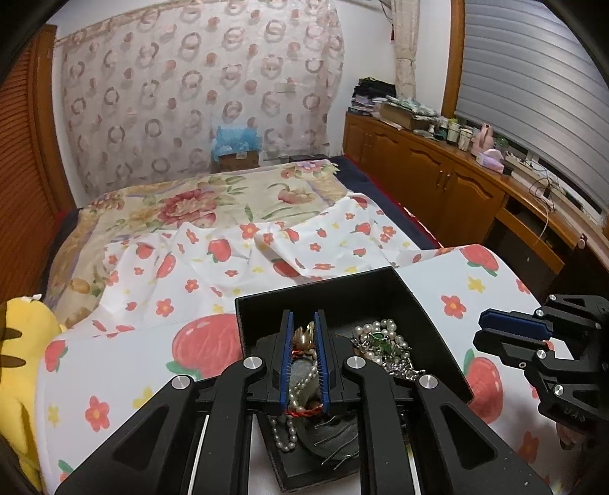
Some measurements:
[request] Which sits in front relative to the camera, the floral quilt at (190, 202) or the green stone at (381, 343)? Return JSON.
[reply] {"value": "green stone"}
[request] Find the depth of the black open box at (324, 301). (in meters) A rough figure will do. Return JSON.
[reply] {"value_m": 0.18}
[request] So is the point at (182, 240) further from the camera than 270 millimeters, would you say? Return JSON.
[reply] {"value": true}
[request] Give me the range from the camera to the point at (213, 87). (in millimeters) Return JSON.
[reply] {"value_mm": 1301}
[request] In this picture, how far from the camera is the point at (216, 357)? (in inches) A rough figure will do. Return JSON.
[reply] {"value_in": 7}
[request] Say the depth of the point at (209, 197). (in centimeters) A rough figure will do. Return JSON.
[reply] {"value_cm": 94}
